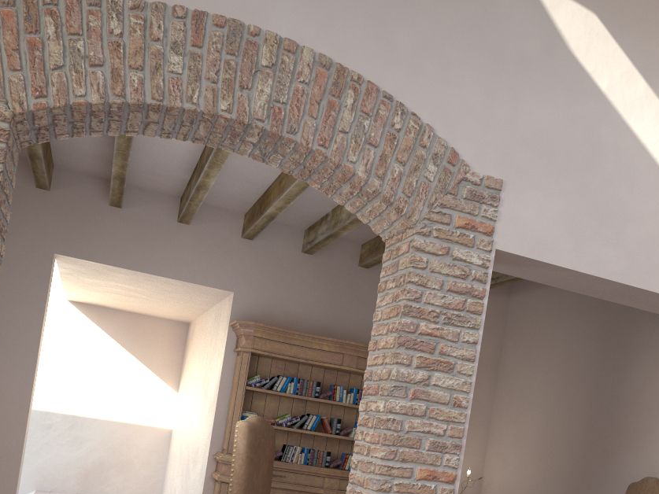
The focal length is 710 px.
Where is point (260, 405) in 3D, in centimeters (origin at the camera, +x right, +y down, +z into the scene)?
(-60, 133, 599)

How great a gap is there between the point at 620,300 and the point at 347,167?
1.92 meters

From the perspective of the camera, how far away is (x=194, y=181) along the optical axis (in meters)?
5.21

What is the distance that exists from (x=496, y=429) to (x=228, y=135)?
428cm

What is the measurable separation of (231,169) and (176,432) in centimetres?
401

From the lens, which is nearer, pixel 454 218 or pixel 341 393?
pixel 454 218

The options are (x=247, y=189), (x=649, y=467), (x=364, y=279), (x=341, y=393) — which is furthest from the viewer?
(x=364, y=279)

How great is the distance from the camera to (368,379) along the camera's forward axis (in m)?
3.66

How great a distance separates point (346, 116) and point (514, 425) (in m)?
3.89

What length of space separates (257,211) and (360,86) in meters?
2.36

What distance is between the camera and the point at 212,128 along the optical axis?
3.47 metres

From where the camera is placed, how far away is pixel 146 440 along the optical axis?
8.44 metres

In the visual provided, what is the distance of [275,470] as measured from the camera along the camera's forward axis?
5.70m

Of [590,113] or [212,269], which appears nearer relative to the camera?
[590,113]

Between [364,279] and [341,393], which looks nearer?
[341,393]

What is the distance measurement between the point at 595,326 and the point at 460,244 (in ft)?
8.55

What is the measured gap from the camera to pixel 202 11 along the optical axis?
3387 millimetres

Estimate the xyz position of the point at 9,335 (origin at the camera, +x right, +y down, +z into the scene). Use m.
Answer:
(-2.45, 0.67, 5.54)

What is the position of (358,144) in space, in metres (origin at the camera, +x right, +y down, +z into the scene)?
(0.14, -0.45, 3.51)

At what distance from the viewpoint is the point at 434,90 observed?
3701 mm

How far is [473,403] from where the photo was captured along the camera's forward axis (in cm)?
668

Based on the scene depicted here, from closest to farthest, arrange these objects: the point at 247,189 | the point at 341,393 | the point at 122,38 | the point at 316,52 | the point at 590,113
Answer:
the point at 122,38, the point at 316,52, the point at 590,113, the point at 247,189, the point at 341,393

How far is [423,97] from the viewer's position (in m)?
3.68
